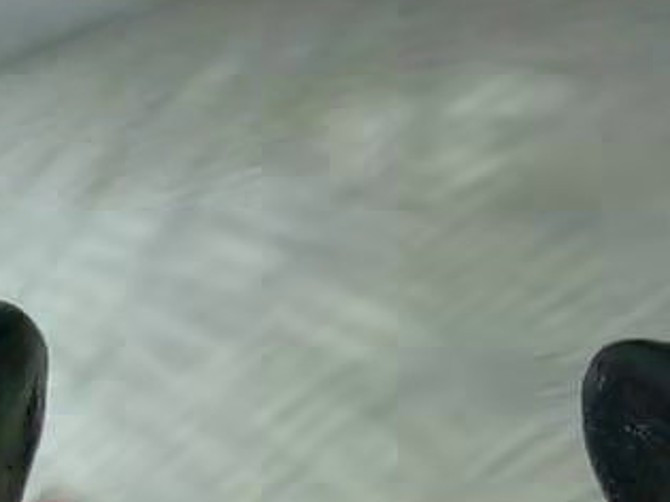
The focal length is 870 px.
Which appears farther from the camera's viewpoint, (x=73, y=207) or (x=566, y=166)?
(x=73, y=207)

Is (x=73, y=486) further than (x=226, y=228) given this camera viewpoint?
No

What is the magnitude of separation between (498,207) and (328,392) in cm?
17.6

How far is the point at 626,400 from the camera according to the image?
0.095 metres

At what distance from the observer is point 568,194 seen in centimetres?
49.7

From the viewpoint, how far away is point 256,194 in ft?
2.018

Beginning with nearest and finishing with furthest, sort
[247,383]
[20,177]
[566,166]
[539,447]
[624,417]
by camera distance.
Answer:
[624,417], [539,447], [247,383], [566,166], [20,177]

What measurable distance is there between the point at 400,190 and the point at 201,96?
0.401m

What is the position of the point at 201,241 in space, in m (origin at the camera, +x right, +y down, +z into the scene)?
(-0.089, -0.006, 0.567)

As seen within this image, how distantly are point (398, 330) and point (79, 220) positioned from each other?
0.338 metres

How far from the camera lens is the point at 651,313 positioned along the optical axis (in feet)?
1.239

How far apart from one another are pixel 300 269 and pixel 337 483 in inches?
7.38

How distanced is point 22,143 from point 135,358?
0.543m

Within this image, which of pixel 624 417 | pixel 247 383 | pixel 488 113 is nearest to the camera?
pixel 624 417

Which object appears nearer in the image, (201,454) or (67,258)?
(201,454)

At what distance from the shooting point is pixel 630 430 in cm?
9.5

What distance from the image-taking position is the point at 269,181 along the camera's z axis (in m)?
0.630

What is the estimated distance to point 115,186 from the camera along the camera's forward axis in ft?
2.329

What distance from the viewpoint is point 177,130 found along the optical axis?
2.668ft

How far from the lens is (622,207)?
0.469m

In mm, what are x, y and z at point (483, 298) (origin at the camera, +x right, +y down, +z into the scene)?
(70, 23, 422)

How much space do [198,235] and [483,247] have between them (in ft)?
0.661

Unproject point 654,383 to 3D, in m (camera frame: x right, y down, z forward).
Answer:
(0.032, 0.014, 0.090)
